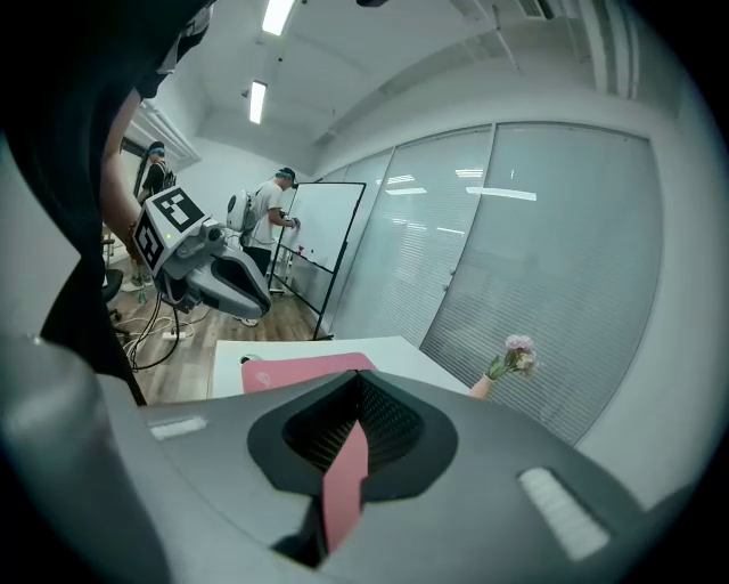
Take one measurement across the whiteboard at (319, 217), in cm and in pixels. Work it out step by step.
Physical span: about 85.8 cm
Endpoints: (305, 257), (333, 182)
Span in the image = sqrt((333 - 305)^2 + (257 - 182)^2) = 80 px
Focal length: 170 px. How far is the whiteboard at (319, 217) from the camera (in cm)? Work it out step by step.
Distance = focal length * physical span / span in the image = 170 * 85.8 / 80 = 182.3 cm
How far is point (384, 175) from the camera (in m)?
1.659
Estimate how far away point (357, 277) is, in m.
1.764
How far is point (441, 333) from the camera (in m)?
1.003
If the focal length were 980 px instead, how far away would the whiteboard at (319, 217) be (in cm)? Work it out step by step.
Distance = focal length * physical span / span in the image = 980 * 85.8 / 80 = 1051.0 cm
